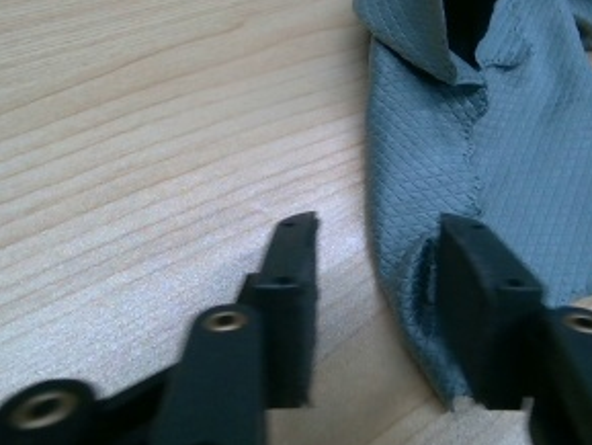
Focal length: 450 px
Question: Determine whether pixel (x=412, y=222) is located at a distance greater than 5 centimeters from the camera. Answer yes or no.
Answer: Yes.

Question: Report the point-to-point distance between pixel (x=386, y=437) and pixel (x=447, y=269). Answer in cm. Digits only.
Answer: 3.9

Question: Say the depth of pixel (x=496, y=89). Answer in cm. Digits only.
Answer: 14.3

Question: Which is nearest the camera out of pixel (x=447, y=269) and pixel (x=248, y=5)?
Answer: pixel (x=447, y=269)

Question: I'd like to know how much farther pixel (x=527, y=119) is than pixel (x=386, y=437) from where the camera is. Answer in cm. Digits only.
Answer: 4.2

